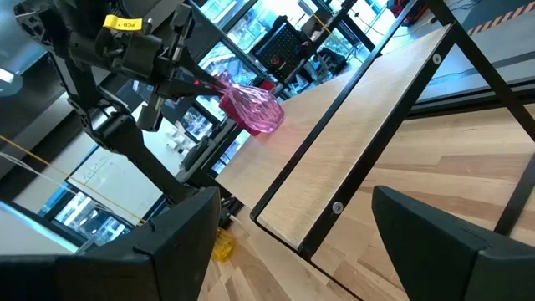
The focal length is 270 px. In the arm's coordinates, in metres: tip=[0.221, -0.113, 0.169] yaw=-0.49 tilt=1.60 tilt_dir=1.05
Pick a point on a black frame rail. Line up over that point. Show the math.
Black frame rail: at (456, 37)
Where the gripper would land: below the picture
Offset right in the picture ≈ 0.145 m
Offset up in the picture ≈ 0.134 m
Picture right, in the arm's axes = (cos(yaw), sin(yaw)) = (cos(-0.49), sin(-0.49)) = (0.882, -0.471)
Picture up, in the arm's axes = (-sin(yaw), cos(yaw)) = (0.471, 0.882)
Move = offset right · picture right + offset up · picture up = 0.145 · (0.882, -0.471) + 0.134 · (0.471, 0.882) = (0.191, 0.050) m
Target = tip + move = (0.221, -0.113) + (0.191, 0.050) = (0.412, -0.063) m
Length of the move = √(0.191² + 0.050²) = 0.197 m
Lined up before moving (within 0.02 m)? 0.197 ≥ 0.02, so no
